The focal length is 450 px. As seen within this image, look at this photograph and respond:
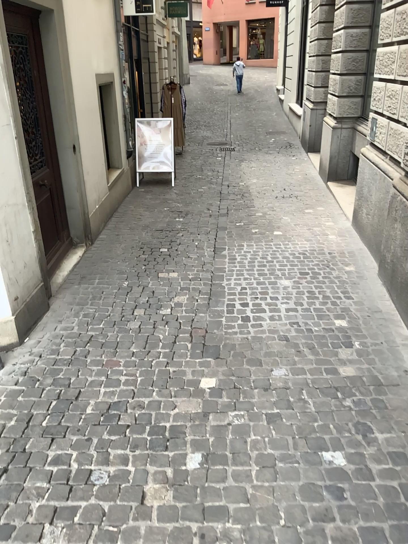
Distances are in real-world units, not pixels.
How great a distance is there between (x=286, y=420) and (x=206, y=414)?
0.43 m

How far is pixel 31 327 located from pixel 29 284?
315 mm

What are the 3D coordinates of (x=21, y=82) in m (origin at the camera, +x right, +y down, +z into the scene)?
(-1.45, -1.46, 3.62)

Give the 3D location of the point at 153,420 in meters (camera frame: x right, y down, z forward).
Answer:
(-0.27, 0.82, 2.41)

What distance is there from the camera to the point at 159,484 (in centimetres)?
200

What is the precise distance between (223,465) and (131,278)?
2382 millimetres

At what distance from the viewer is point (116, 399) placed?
2.58 meters

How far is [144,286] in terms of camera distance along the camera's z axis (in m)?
4.04

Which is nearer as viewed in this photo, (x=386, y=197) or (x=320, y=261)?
(x=386, y=197)

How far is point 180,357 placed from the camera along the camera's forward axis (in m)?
3.01

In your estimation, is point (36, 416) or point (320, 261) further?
point (320, 261)

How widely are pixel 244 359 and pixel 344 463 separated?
100 cm

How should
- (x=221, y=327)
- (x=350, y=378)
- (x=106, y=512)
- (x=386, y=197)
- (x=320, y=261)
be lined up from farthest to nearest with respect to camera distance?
1. (x=320, y=261)
2. (x=386, y=197)
3. (x=221, y=327)
4. (x=350, y=378)
5. (x=106, y=512)

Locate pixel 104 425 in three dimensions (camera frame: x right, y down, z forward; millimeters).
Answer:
(-521, 836, 2379)

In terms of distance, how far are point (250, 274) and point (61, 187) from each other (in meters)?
2.03

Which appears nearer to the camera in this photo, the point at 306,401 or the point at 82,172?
the point at 306,401

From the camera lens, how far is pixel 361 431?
7.56 ft

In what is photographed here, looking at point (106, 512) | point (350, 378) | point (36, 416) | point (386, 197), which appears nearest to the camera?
point (106, 512)

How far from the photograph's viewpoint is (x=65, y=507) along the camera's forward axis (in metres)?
1.89

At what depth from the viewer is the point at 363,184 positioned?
4.78m

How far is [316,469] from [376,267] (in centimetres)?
273

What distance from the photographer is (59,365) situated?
2.89 metres

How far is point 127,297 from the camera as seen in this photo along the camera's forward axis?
3844 mm
